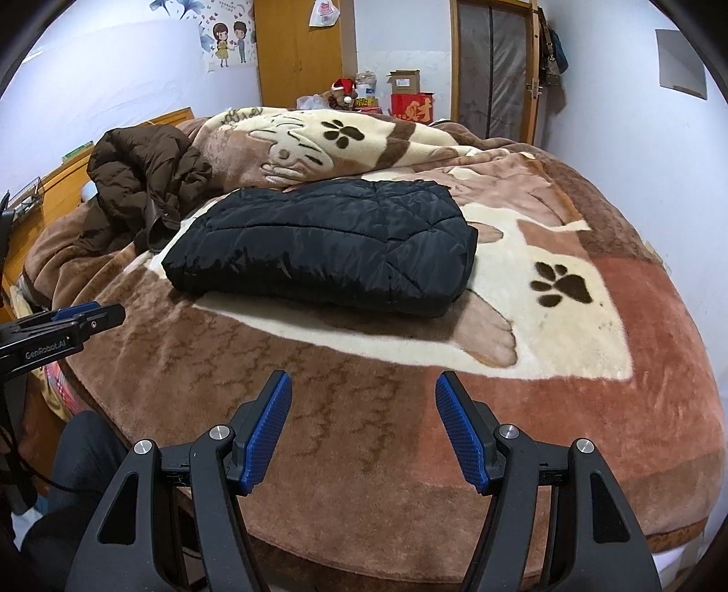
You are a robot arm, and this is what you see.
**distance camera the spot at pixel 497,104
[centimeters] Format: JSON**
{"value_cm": 217.1}

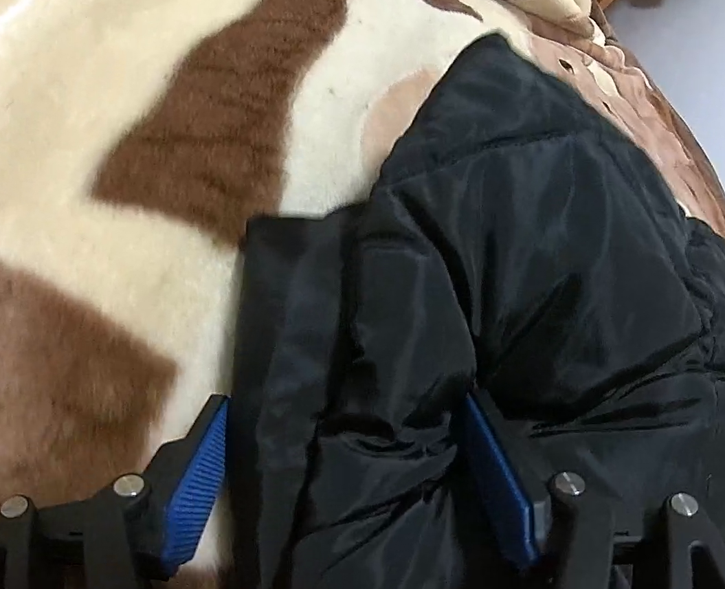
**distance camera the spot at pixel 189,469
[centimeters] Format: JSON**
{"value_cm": 7.8}

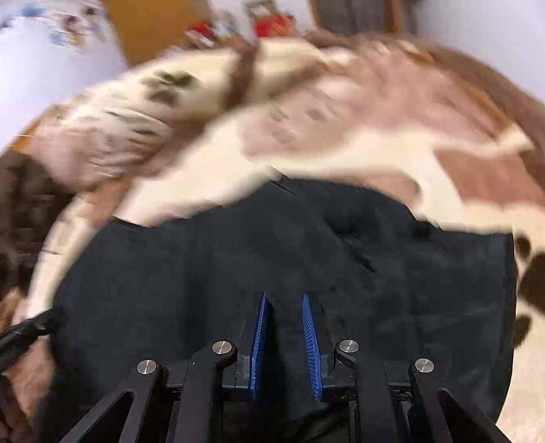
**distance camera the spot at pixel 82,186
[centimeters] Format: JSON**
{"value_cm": 50.4}

